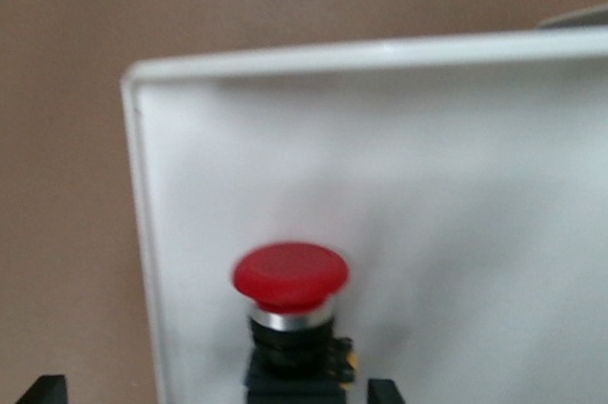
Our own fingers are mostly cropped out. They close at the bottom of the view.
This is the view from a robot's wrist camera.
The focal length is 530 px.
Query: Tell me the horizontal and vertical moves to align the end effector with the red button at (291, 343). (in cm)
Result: right 2.3, then up 0.8
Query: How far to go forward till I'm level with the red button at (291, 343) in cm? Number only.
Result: 2.1
